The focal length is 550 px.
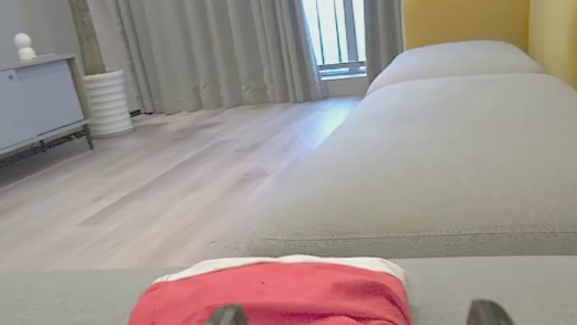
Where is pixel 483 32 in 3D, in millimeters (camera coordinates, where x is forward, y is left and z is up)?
(2650, -920, 607)

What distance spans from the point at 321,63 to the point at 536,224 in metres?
3.531

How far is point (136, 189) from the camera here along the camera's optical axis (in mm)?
2268

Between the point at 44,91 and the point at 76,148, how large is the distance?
467mm

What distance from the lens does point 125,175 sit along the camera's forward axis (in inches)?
99.30

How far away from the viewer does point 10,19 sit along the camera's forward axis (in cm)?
325.8

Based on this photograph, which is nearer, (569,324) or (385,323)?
(385,323)

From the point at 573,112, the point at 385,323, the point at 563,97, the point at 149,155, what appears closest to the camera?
the point at 385,323

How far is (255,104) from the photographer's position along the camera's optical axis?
13.315 ft

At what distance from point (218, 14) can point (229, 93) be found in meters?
0.506

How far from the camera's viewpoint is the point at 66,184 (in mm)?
2541

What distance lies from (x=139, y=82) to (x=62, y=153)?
45.53 inches

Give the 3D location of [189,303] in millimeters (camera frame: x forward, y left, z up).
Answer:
(325, 60, -84)

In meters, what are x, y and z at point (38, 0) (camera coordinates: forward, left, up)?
(3.465, 1.401, 0.887)

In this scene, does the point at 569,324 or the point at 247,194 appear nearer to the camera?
the point at 569,324

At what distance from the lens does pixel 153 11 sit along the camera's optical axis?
408.9cm

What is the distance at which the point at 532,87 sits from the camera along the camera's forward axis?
1224 mm

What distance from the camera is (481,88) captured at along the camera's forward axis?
4.133 feet

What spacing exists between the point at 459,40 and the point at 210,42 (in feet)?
6.242

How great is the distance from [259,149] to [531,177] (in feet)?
6.749

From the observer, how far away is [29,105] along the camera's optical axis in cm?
280.3

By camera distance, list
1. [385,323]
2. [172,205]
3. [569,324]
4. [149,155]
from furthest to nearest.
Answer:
[149,155], [172,205], [569,324], [385,323]
